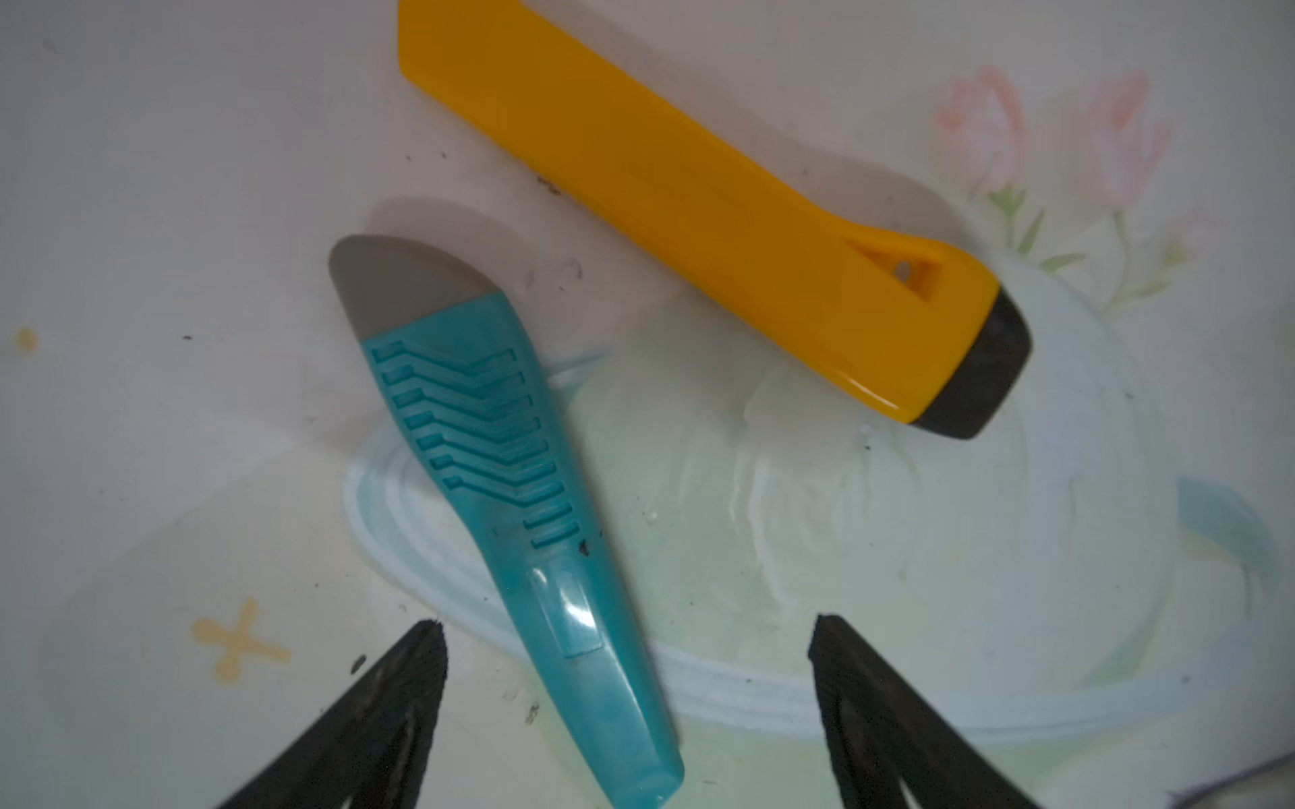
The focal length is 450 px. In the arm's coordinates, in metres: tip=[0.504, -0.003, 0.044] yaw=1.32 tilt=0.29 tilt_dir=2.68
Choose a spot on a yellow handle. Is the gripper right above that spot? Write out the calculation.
Yellow handle: at (789, 265)
Going straight down, the gripper lands at: (628, 581)
Error right in the picture ≈ 0.034 m
Error up in the picture ≈ 0.074 m
Picture right, in the arm's axes = (cos(yaw), sin(yaw)) = (cos(1.32), sin(1.32)) = (0.248, 0.969)
Picture up, in the arm's axes = (-sin(yaw), cos(yaw)) = (-0.969, 0.248)
Move = error right × picture right + error up × picture up = 0.034 × (0.248, 0.969) + 0.074 × (-0.969, 0.248) = (-0.063, 0.051) m
New position = tip + move = (0.504, -0.003) + (-0.063, 0.051) = (0.441, 0.048) m
Length of the move = √((-0.063)² + 0.051²) = 0.081 m
Lined up (within 0.02 m)? 0.081 ≥ 0.02, so no
